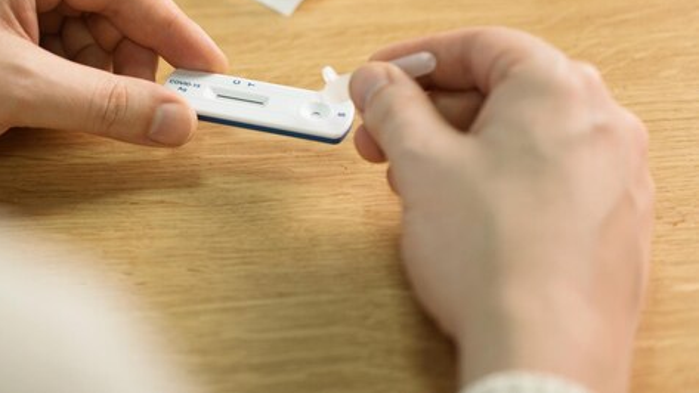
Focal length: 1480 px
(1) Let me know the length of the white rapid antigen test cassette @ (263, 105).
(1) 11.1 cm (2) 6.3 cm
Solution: 2
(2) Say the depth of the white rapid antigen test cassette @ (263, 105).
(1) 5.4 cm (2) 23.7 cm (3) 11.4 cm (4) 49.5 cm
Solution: 4
